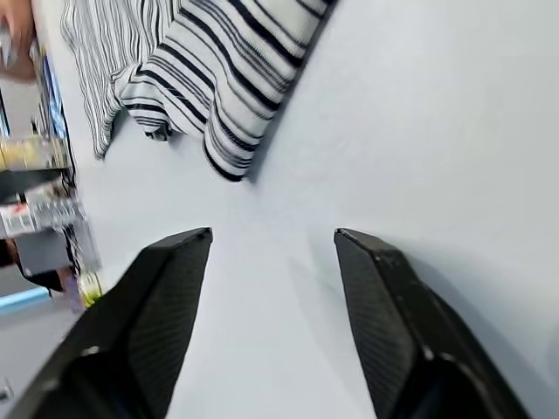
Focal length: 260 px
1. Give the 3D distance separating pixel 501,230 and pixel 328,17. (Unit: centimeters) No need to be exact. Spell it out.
nine centimetres
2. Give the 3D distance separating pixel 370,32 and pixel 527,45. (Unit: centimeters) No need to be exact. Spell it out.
four centimetres
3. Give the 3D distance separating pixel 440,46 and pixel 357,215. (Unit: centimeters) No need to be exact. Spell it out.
six centimetres
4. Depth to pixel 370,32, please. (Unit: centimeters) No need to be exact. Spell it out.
eight centimetres
